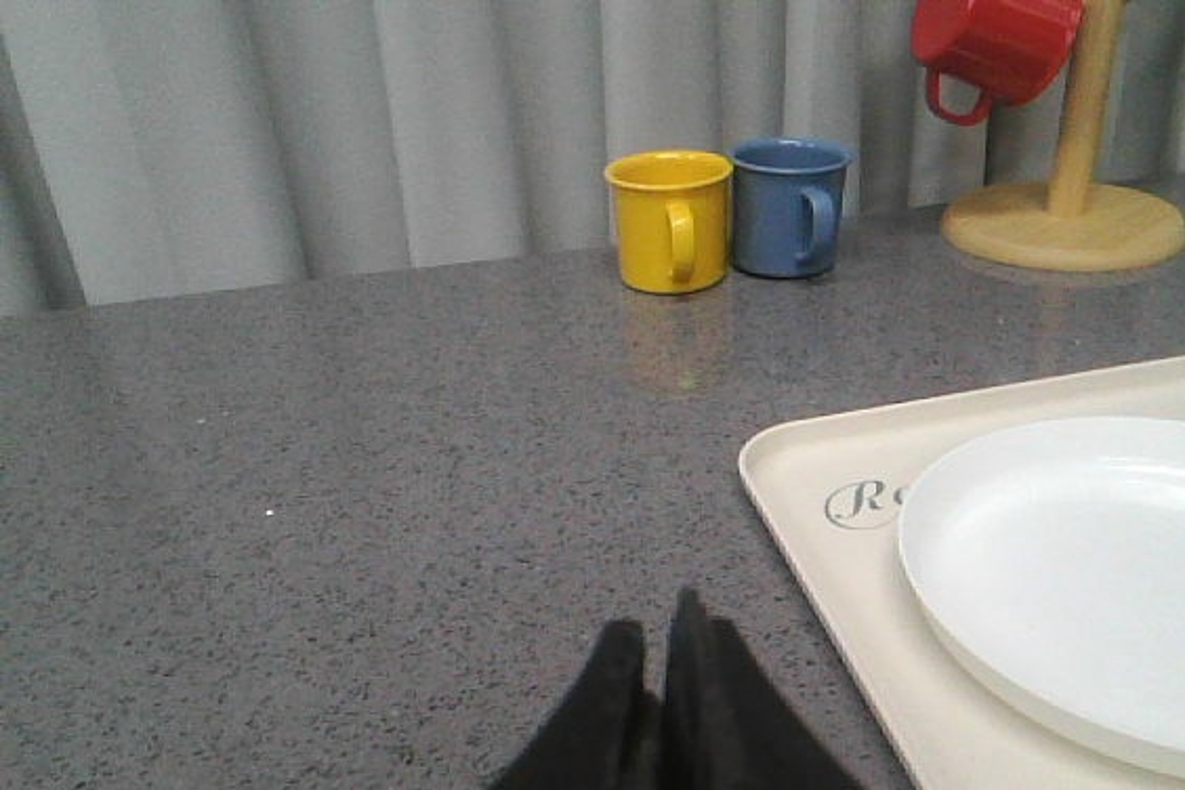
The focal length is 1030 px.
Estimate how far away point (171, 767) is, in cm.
31.0
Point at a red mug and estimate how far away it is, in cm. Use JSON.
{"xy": [1005, 47], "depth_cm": 57.5}
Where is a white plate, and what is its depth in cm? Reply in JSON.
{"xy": [1131, 576], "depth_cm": 36.3}
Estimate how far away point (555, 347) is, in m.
0.561
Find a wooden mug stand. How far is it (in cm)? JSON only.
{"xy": [1076, 225], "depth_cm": 65.4}
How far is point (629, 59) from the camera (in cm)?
64.4
